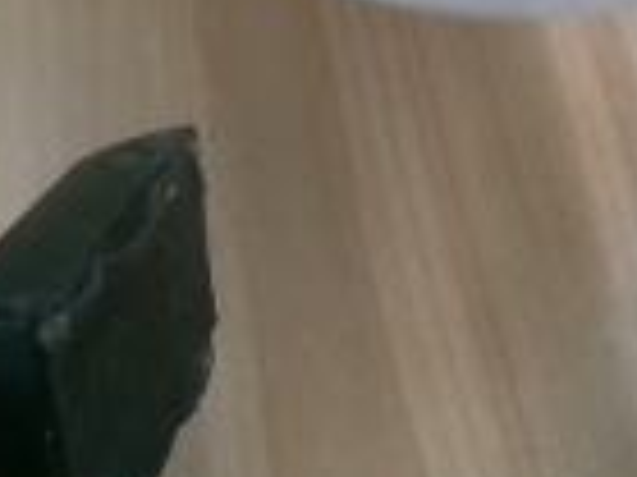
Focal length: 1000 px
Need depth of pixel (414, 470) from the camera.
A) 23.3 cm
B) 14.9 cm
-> B
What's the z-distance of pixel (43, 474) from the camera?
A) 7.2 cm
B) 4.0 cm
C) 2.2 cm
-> A
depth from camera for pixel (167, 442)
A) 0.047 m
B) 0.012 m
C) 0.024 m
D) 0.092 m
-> D
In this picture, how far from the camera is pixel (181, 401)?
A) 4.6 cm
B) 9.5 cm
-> B
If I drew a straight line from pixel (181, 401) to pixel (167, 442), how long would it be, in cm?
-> 0.4 cm
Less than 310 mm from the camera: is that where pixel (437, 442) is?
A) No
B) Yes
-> B
